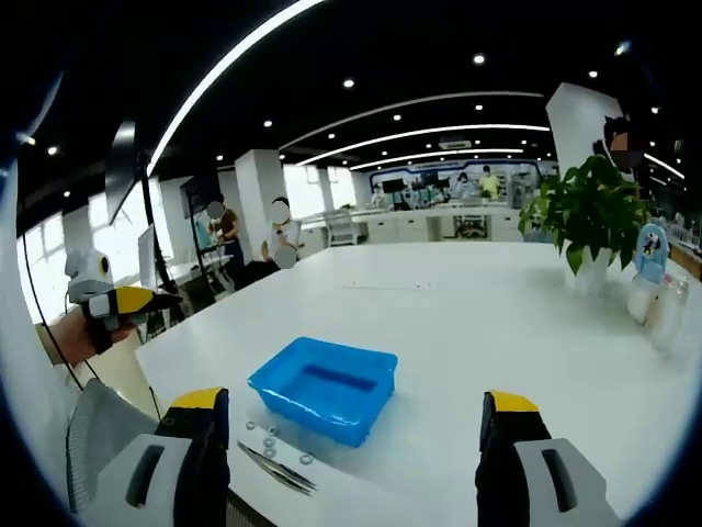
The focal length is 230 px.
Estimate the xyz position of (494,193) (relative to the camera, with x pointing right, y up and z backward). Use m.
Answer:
(2.785, 1.739, -3.779)

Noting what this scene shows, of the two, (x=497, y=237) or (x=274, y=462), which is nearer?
(x=274, y=462)

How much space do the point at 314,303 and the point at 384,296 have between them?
184 mm

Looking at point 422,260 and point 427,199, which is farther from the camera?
point 427,199

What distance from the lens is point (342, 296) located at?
0.605m

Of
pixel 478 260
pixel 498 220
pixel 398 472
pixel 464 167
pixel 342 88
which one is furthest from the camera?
pixel 464 167

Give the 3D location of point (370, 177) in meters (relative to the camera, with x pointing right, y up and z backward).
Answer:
(0.398, 2.570, -5.340)

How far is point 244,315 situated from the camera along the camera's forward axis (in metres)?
0.600

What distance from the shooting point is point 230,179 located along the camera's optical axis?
3986 millimetres

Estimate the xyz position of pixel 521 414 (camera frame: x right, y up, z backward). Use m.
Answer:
(0.066, -0.052, -0.062)

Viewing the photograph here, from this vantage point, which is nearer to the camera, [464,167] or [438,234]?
[438,234]

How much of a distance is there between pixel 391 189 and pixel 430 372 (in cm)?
534.7

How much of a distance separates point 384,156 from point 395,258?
17.309 ft

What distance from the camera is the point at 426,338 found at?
14.63 inches

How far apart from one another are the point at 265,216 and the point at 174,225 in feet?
5.826

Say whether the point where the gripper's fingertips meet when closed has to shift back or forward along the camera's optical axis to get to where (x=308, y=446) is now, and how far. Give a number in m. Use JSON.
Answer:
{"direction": "forward", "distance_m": 0.087}

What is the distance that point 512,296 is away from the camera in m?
0.422

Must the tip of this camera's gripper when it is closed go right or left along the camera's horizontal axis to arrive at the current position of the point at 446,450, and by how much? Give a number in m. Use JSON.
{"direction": "right", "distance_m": 0.091}

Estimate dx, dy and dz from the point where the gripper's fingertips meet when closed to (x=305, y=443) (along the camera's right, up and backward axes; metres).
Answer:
(-0.060, -0.125, -0.091)

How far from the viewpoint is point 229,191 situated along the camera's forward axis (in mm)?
4011

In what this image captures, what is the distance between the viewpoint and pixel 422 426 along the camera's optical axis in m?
0.215

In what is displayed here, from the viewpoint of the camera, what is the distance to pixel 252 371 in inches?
14.21

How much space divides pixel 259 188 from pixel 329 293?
11.976 feet

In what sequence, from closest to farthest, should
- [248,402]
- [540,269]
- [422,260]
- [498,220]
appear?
[248,402] → [540,269] → [422,260] → [498,220]

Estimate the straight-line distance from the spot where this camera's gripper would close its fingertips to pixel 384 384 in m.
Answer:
0.116

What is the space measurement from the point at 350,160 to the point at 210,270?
452.3 centimetres

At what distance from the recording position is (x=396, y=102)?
2.906 metres
